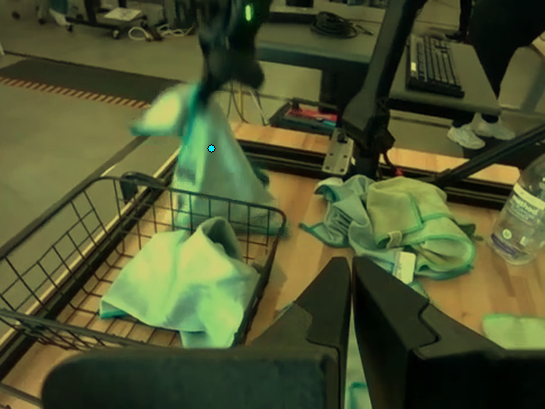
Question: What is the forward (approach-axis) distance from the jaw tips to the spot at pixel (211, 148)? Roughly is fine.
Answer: 42 cm ahead.

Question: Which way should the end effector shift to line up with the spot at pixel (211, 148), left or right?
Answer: The spot at pixel (211, 148)? left.

